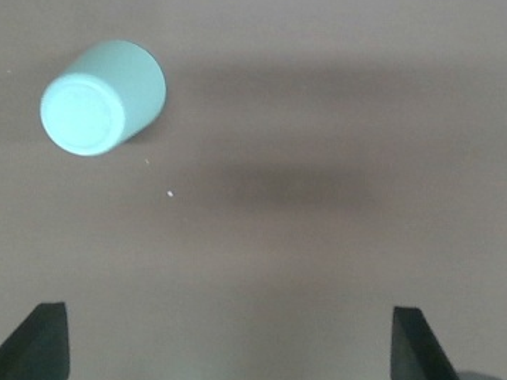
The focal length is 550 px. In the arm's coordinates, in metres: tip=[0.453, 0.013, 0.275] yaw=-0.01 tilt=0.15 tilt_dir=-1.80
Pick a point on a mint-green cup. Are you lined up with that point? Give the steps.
Mint-green cup: pixel (102, 97)
Going straight down, the gripper lands at: (265, 103)
Offset right in the picture ~ -0.100 m
Offset up in the picture ~ 0.026 m
Picture right, in the arm's axes = (cos(yaw), sin(yaw)) = (cos(-0.01), sin(-0.01)) = (1.000, -0.010)
Picture up, in the arm's axes = (-sin(yaw), cos(yaw)) = (0.010, 1.000)
Move = offset right * picture right + offset up * picture up = -0.100 * (1.000, -0.010) + 0.026 * (0.010, 1.000) = (-0.100, 0.027) m
New position = tip + move = (0.453, 0.013) + (-0.100, 0.027) = (0.353, 0.040) m
Distance to move = sqrt((-0.100)**2 + 0.027**2) = 0.104 m
Lined up (within 0.02 m)? 0.104 >= 0.02, so no
